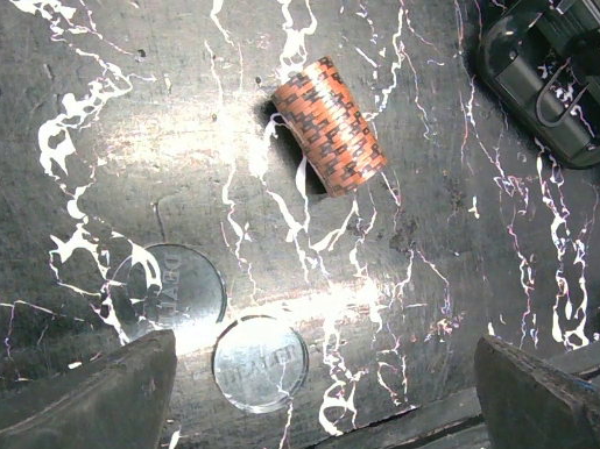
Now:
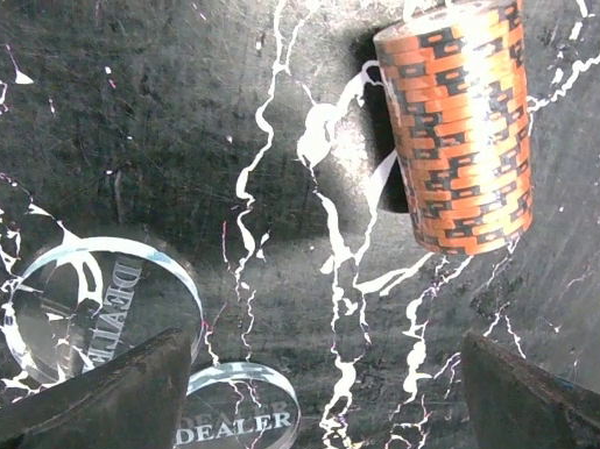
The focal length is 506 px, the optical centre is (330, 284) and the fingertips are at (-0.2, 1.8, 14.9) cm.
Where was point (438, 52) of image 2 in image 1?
[299, 85]
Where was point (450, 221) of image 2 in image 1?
[340, 169]
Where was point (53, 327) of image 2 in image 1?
[135, 308]
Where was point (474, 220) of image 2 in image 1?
[352, 163]
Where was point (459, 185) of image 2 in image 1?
[336, 146]
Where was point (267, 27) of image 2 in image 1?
[217, 111]
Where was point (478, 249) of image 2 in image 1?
[361, 180]
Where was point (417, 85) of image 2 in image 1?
[296, 104]
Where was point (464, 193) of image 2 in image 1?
[340, 150]
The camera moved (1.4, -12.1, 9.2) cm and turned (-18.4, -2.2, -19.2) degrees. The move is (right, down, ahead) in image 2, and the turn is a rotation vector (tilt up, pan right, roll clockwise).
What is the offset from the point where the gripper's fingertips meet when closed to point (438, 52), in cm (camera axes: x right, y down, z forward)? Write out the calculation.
Match in image 1: (299, 85)
Lens distortion: small
Corrected for the turn = (299, 85) rotated by (18.4, 2.2, 19.2) degrees = (426, -131)
Shift in y = -131 - 52 = -183 px
Pixels from centre = -131 - 284 = -415 px
Depth = (focal length × move down - pixels from centre × move ahead) / shift = (506 × (-12.1) - (-415) × 9.2) / (-183) = (-6122.6 - (-3818)) / (-183) = -2304.6 / (-183) = 12.6 cm
Right of the camera = (x - centre x) × depth / focal length = (438 - 330) × 12.6 / 506 = 2.7 cm
Down from the camera = (y - centre y) × depth / focal length = (52 - 284) × 12.6 / 506 = -5.8 cm
From the fingertips = (right, down, depth) - fingertips = (2.7, -5.8, 12.6) - (-0.2, 1.8, 14.9) = (2.9, -7.6, -2.3) cm
If I closed now, would that point be between the fingertips? no
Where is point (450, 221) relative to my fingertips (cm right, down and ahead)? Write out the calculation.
Match in image 1: (340, 169)
Lens distortion: small
Corrected for the turn = (340, 169) rotated by (18.4, 2.2, 19.2) degrees = (434, -4)
Shift in y = -4 - 221 = -225 px
Pixels from centre = -4 - 284 = -288 px
Depth = (focal length × move down - pixels from centre × move ahead) / shift = (506 × (-12.1) - (-288) × 9.2) / (-225) = (-6122.6 - (-2649.6)) / (-225) = -3473 / (-225) = 15.4 cm
Right of the camera = (x - centre x) × depth / focal length = (450 - 330) × 15.4 / 506 = 3.7 cm
Down from the camera = (y - centre y) × depth / focal length = (221 - 284) × 15.4 / 506 = -1.9 cm
From the fingertips = (right, down, depth) - fingertips = (3.7, -1.9, 15.4) - (-0.2, 1.8, 14.9) = (3.9, -3.7, 0.5) cm
If I closed now, would that point be between the fingertips? no
